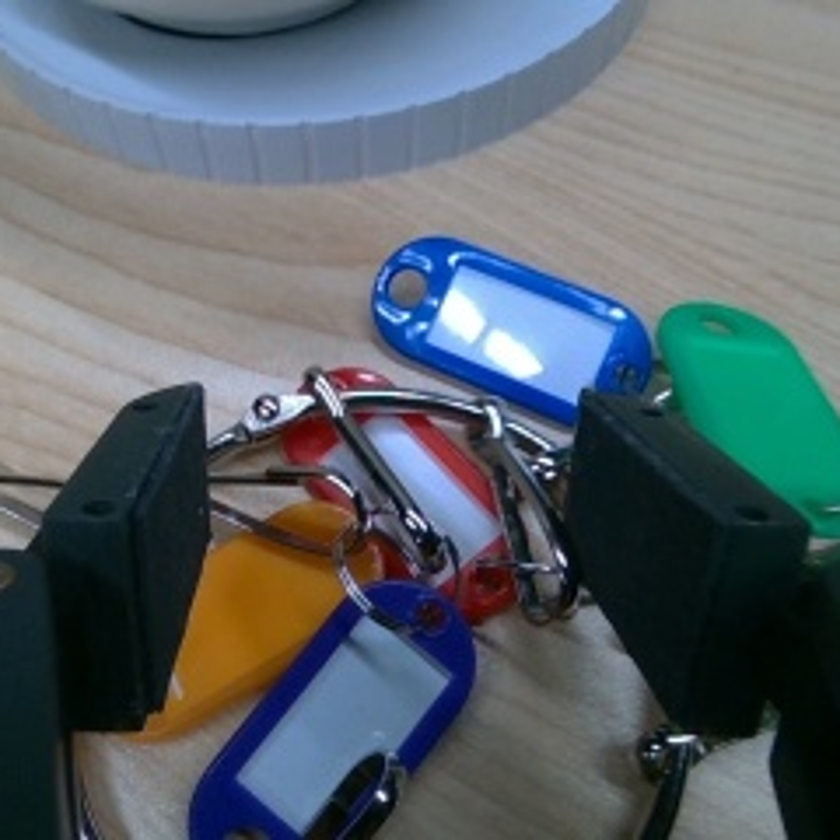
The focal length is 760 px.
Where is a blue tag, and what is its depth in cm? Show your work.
Pixel: (358, 712)
Endpoints: (278, 685), (390, 775)
Size in pixels = √((390 − 278)² + (775 − 685)²) = 144 px
Actual size ≈ 1.9 cm
Distance from the camera = focal length × actual size / size in pixels = 760 × 1.9 / 144 = 10.0 cm
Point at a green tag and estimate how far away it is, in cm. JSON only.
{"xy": [754, 404], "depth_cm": 10.8}
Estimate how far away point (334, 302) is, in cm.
14.1
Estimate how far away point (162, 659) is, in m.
0.074
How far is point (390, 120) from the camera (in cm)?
14.3
